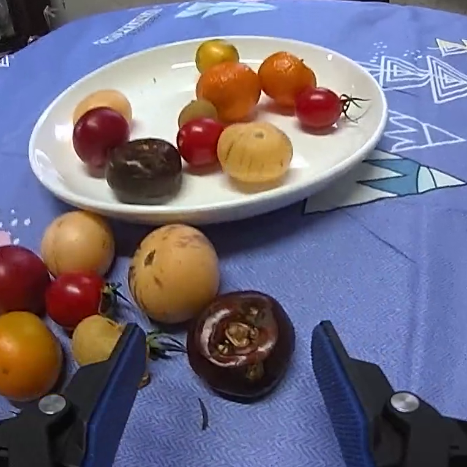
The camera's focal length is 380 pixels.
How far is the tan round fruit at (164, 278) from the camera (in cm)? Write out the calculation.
Physical size ≈ 3.9 cm
Endpoints: (134, 299), (213, 247)
Size in pixels = sqrt((213 - 134)^2 + (299 - 247)^2) = 95 px
Distance = focal length * physical size / size in pixels = 380 * 3.9 / 95 = 15.6 cm
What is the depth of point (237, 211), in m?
0.171
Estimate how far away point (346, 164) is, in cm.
17.9
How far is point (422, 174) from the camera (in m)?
0.216
